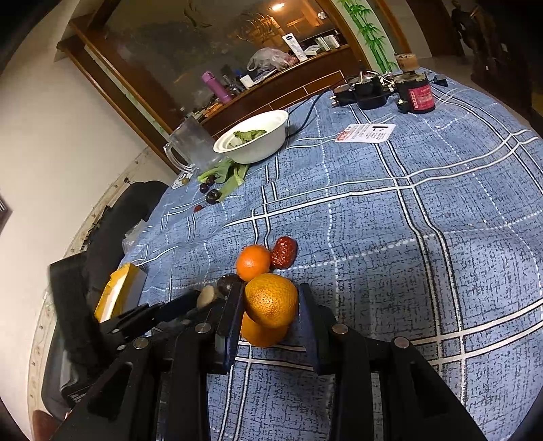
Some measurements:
If the robot exchanged the positions of the orange at (x=270, y=294) and the white card at (x=355, y=132), would the white card at (x=355, y=132) appear on the left or right of the orange at (x=270, y=294)?
left
Suppose the gripper picks items starting from the bottom of the frame and working up. Which of the orange at (x=270, y=294) or the white card at (x=355, y=132) does it pick second?
the white card
If I crop a thin strip at a time from the right side, which of the orange at (x=270, y=294) or the white card at (x=355, y=132) stays in the picture longer?
the orange
Were both items moved onto the same ray from the camera without changing their distances, which would be the occluded one, the white card at (x=355, y=132) or the orange at (x=270, y=294)?
the white card
To focus on the orange at (x=270, y=294) instead of the white card at (x=355, y=132), should a photographer set the lens farther or nearer?
nearer
